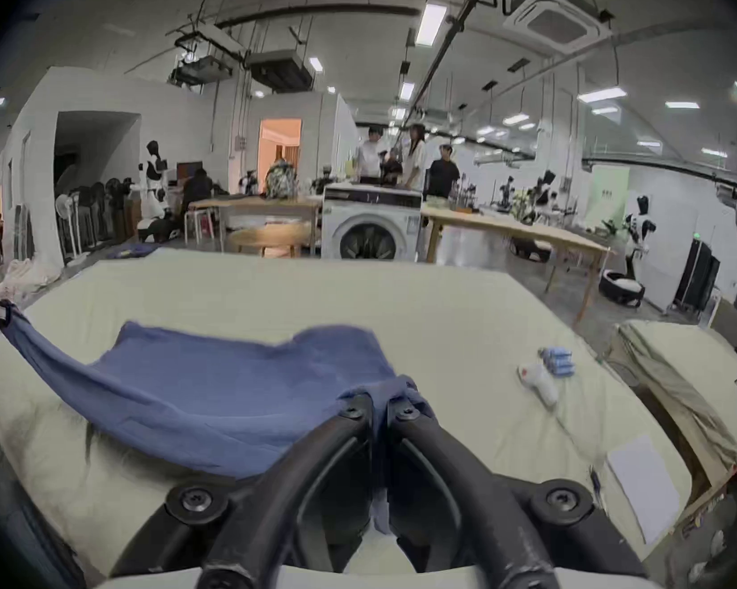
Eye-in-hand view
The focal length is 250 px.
Could you check if the spot at (300,230) is closer to the camera than 140 centimetres? Write 1 for yes and 0 for no. 0
Need the closer of the spot at (349,221) and the spot at (186,293) to the camera. Reply in plain English. Going with the spot at (186,293).
the spot at (167,369) or the spot at (446,212) nearer to camera
Reply in plain English. The spot at (167,369) is nearer the lens.
What is the depth value of the spot at (578,369)? Reply in plain English. Roughly 48.1 centimetres.
Give an estimate of the distance between the spot at (446,212) and the spot at (186,293). Reply in plain English. Best guess: 155.1 centimetres.
how far apart the spot at (300,230) and the spot at (172,296)
Reply in plain English. Approximately 148.4 centimetres.
